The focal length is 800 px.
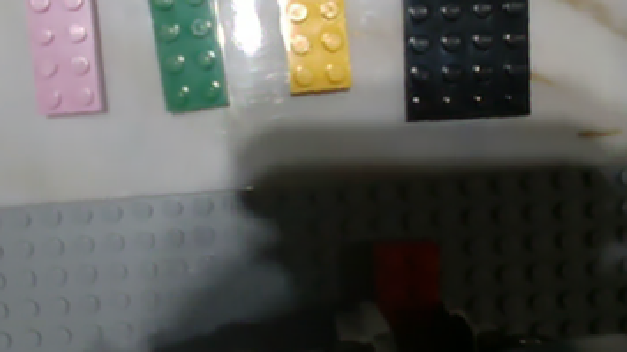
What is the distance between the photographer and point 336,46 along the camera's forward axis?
0.200m

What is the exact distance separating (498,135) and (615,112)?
0.031 m

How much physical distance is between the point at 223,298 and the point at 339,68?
0.224 ft

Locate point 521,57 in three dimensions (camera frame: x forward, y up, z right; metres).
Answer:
(0.210, 0.031, 0.054)

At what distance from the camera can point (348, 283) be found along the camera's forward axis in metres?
0.215

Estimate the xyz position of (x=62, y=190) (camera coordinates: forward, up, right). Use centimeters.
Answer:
(20.8, -0.4, -6.6)

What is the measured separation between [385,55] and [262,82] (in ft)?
0.109

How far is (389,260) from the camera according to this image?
210 mm

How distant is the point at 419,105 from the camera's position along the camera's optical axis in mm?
209

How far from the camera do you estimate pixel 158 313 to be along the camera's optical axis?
0.213 metres

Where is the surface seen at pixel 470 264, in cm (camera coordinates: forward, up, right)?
(21.7, -2.3, 4.2)

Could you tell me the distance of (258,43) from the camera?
207 mm

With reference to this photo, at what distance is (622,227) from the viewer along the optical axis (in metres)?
0.218

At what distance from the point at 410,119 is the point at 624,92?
0.185 ft

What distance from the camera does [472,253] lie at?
21.5 cm

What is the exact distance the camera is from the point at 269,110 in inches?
8.25

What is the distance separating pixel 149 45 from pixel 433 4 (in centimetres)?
7.5

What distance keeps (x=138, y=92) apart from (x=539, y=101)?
0.346 ft
